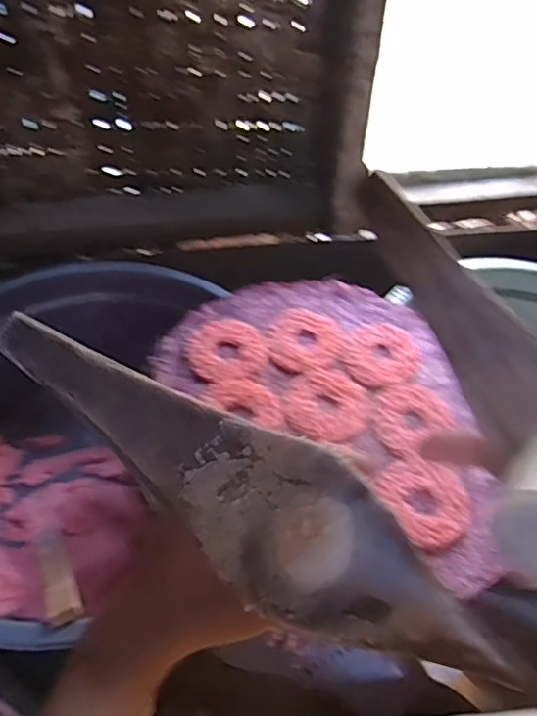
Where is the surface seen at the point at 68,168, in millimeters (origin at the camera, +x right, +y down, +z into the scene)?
(-283, -269, 817)

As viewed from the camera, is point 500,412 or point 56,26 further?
point 56,26

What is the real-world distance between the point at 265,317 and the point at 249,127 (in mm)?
328

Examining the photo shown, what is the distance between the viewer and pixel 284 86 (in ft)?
2.522

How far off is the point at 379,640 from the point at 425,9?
56.61 inches

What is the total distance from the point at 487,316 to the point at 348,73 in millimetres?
576

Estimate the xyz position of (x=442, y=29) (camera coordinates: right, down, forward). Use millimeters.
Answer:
(399, -752, 1311)

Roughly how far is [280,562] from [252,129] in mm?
712

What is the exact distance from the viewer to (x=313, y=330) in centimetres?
62.4

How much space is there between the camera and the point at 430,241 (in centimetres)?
27.1

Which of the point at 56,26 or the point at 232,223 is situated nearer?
the point at 56,26

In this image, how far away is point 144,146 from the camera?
81.0 cm

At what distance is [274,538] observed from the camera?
0.225 m

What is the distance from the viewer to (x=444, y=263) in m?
0.270

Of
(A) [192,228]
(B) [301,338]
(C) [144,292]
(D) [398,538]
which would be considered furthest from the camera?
(A) [192,228]

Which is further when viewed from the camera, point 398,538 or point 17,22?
point 17,22

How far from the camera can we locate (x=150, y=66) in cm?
73.2

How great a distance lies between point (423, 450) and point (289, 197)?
0.695 meters

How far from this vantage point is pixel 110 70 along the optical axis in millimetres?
727

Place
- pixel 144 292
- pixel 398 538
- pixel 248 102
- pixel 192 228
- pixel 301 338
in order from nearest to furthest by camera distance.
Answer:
pixel 398 538, pixel 301 338, pixel 144 292, pixel 248 102, pixel 192 228

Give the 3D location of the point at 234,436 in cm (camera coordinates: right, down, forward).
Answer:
(-1.3, 3.0, 22.3)

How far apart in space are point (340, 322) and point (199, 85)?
1.259ft

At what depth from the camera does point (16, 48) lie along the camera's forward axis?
0.686 m
